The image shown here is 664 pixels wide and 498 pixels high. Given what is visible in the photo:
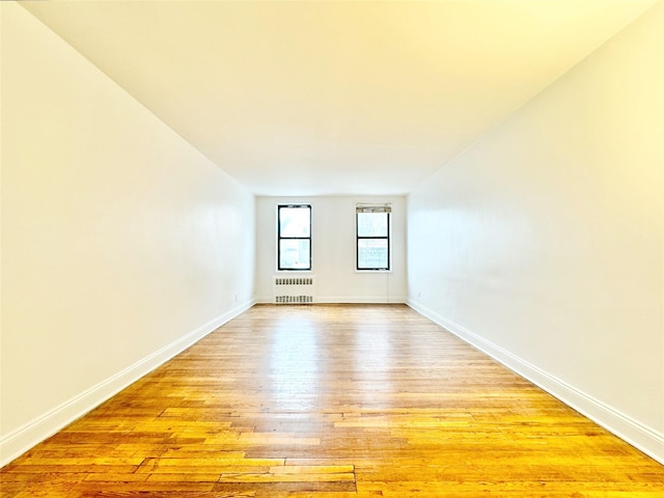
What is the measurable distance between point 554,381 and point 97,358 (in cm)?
323

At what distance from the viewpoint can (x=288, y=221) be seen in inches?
283

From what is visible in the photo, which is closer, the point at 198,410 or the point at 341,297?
the point at 198,410

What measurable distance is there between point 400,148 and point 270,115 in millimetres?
1661

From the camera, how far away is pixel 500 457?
5.38 ft

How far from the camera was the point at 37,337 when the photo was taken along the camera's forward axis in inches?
70.1

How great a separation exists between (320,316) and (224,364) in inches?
101

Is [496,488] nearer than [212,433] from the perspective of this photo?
Yes

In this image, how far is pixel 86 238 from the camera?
2.13 m

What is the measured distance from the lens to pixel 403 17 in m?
1.73

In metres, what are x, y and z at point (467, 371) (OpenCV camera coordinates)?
(1.20, 1.09, 2.86)

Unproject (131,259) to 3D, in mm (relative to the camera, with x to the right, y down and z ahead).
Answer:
(-1614, 88, 2602)

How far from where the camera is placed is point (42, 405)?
179 cm

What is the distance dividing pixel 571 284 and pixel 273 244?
18.7 feet

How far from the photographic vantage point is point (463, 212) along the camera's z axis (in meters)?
4.01

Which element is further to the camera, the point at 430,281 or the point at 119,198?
the point at 430,281

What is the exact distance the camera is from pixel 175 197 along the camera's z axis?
3.35 m

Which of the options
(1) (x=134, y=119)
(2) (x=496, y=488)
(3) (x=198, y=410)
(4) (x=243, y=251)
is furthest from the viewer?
(4) (x=243, y=251)

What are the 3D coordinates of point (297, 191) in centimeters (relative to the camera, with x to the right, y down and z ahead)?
(-69, -115, 646)

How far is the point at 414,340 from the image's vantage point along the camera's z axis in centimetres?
392

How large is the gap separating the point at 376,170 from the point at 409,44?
9.55ft

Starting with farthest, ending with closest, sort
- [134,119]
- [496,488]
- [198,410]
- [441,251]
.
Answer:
[441,251] → [134,119] → [198,410] → [496,488]

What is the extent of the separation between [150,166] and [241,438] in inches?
93.8
